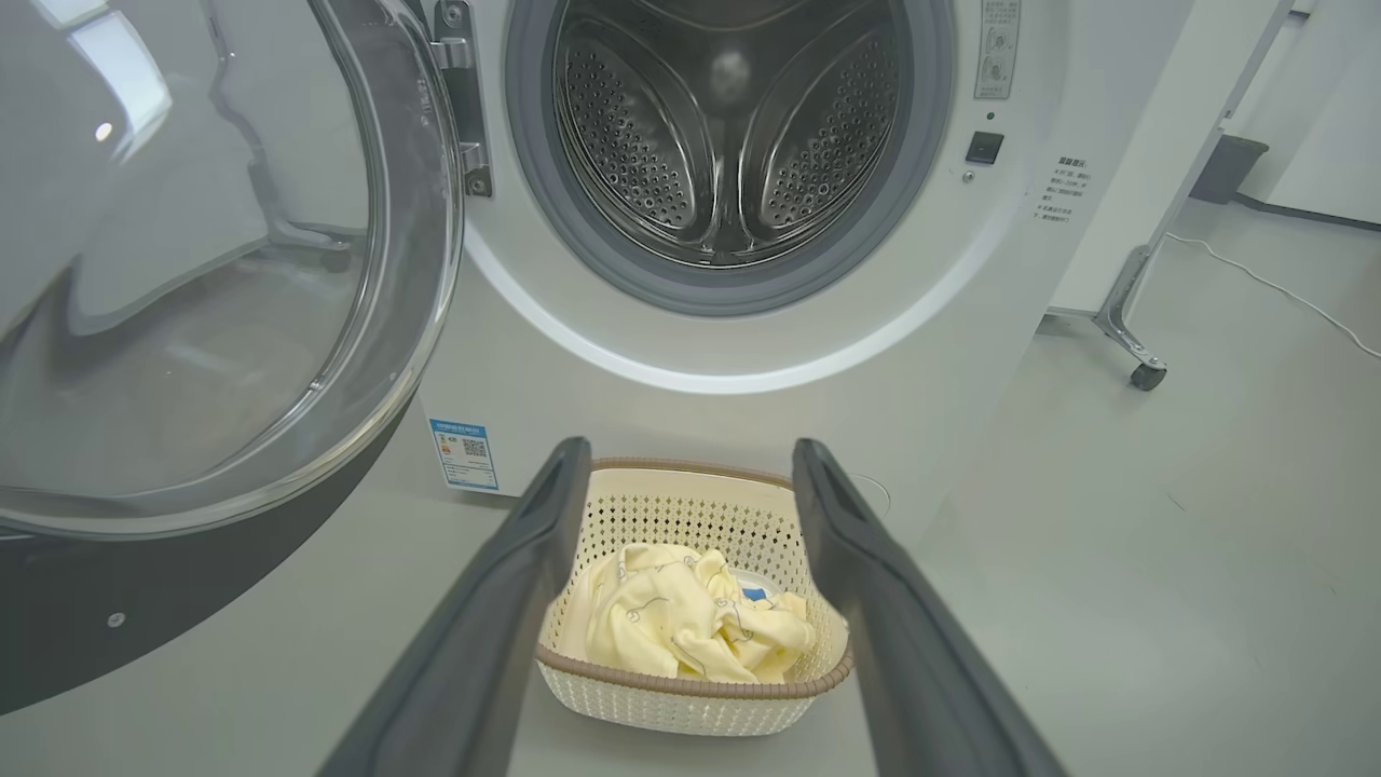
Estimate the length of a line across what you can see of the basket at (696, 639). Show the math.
Real size ≈ 23.7 cm
Endpoints: (684, 732), (719, 469)
Size in pixels = sqrt((719 - 684)^2 + (732 - 469)^2) = 265 px
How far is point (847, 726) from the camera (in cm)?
49.2
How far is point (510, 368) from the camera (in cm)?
53.5
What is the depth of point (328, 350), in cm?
32.4
